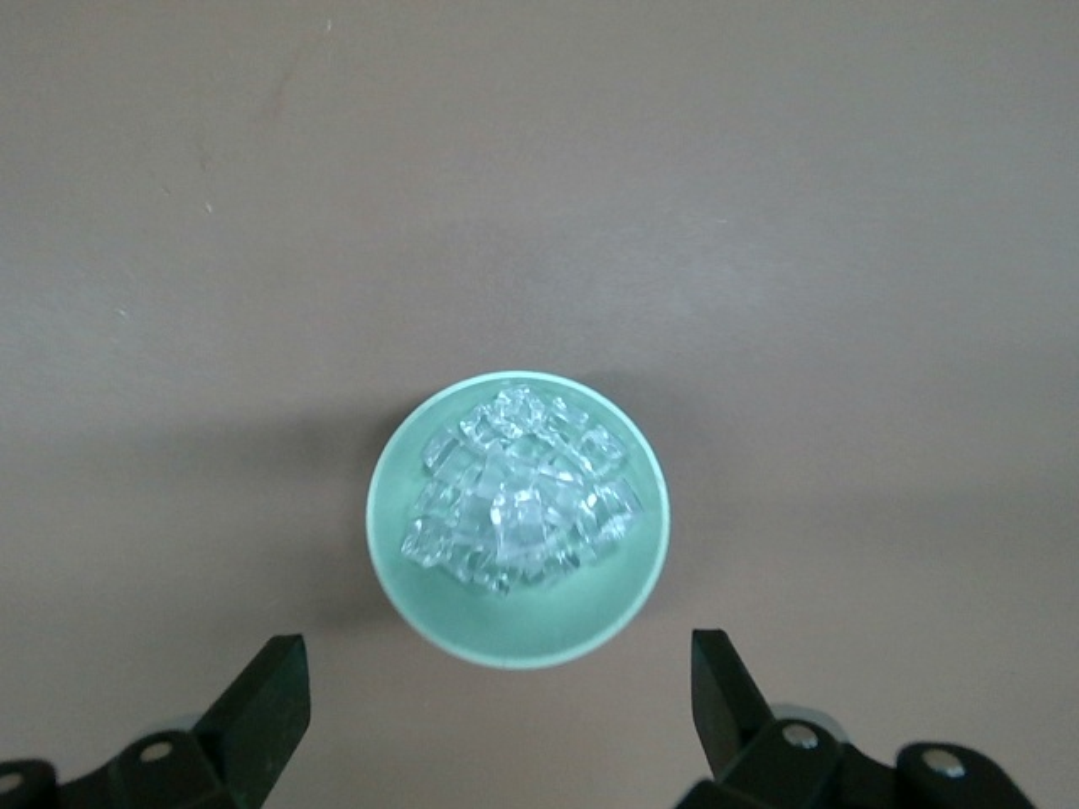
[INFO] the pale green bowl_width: 0.133 metres
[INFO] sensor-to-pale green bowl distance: 0.308 metres
